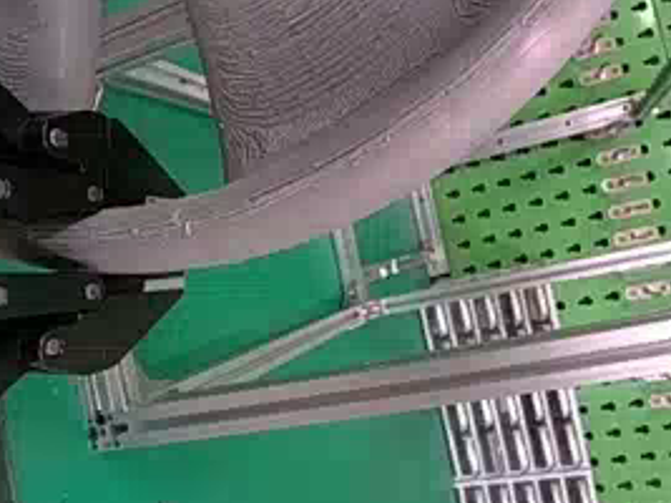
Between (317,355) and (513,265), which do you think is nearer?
(317,355)

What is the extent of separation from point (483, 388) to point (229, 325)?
25.0cm

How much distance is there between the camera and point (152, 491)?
0.326 m

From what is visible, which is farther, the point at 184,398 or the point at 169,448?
the point at 169,448

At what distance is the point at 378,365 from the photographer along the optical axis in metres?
0.239

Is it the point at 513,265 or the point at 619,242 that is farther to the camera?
the point at 513,265

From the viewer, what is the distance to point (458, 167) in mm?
1033

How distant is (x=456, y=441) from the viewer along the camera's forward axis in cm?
90.9

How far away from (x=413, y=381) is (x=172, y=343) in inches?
7.54

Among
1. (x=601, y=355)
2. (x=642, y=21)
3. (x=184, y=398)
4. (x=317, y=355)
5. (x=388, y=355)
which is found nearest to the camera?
(x=601, y=355)

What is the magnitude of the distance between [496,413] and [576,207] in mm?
401

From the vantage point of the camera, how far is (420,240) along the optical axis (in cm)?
103.4

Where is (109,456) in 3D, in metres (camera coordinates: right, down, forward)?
(-0.119, 0.109, 0.304)

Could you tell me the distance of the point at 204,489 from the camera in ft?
1.194

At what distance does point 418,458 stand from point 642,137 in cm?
67.4

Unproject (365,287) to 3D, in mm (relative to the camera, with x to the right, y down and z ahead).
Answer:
(38, 44, 663)

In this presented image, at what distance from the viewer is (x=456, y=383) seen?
224 mm

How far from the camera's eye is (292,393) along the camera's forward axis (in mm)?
252

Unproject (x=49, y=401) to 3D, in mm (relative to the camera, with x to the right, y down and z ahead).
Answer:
(-137, 72, 280)

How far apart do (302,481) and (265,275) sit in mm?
182

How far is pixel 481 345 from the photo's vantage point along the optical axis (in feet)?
0.739

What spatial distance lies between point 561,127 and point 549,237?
0.204m

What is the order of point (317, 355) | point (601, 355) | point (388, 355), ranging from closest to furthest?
point (601, 355) → point (317, 355) → point (388, 355)
